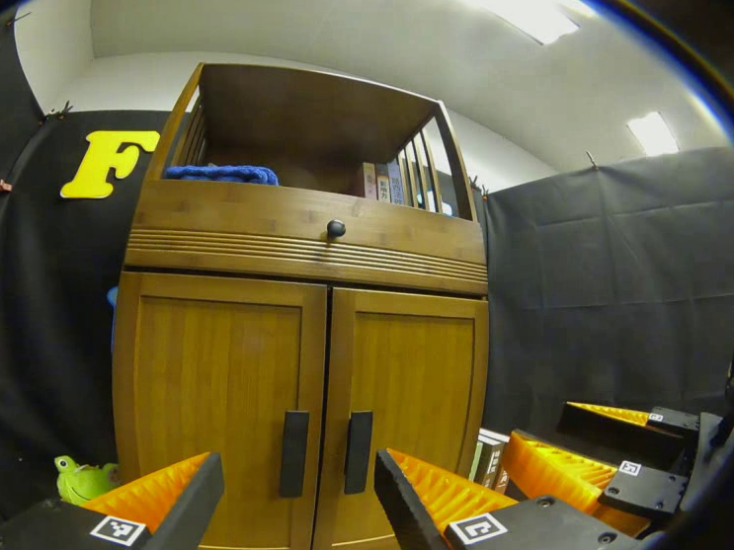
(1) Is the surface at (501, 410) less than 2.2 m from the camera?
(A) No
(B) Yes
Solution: (B)
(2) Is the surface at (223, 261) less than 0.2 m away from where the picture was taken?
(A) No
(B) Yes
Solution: (A)
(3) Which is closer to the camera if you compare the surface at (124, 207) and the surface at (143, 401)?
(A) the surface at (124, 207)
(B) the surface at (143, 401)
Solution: (B)
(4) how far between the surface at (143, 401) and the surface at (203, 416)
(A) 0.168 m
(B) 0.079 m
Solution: (B)
